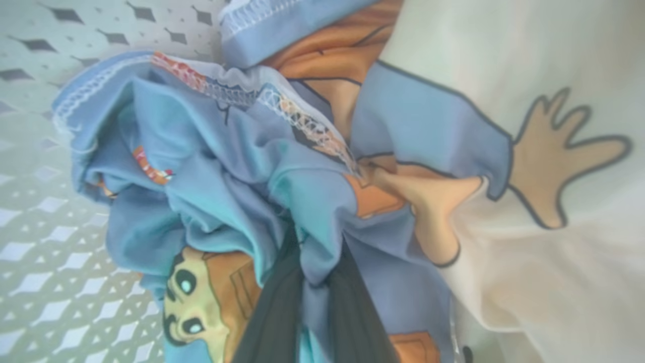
When you look at this photo, can you tell me which of the two, the surface at <138, 312> or the surface at <90, 346>, is positioned farther away from the camera that took it? Answer in a sentence.

The surface at <138, 312> is further.

is the surface at <44, 171> further away than 6 inches from cam

No.

Report the depth value at the surface at <79, 277>. [inches] Answer in a sentence.

It's 3.8 inches away.

Give me the depth of the surface at <56, 162>. [inches] Tell me briefly.

Roughly 3.4 inches from the viewpoint.

The surface at <108, 305> from the surface at <79, 277>, distance in inches? Tell me briefly.

Just about 0.7 inches.

